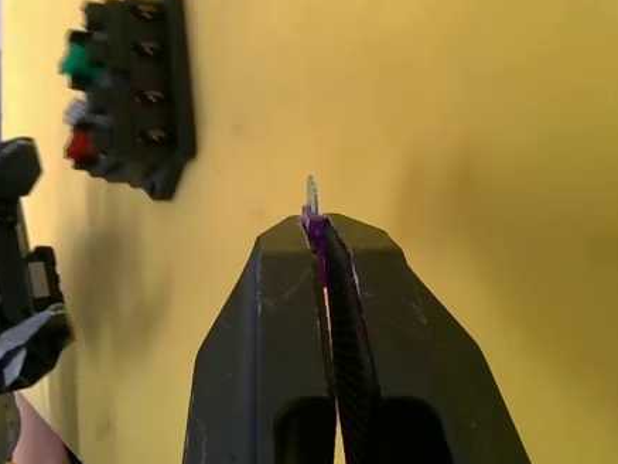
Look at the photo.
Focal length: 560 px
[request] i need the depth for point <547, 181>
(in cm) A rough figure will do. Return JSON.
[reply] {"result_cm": 9}
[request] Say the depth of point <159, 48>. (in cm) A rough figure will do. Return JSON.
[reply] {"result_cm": 20}
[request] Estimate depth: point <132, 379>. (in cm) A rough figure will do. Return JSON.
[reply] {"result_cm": 24}
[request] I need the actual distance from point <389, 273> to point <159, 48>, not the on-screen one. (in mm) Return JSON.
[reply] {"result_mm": 153}
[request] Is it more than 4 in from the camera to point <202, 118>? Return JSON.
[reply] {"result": true}
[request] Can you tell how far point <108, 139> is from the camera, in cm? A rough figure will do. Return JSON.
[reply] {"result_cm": 19}
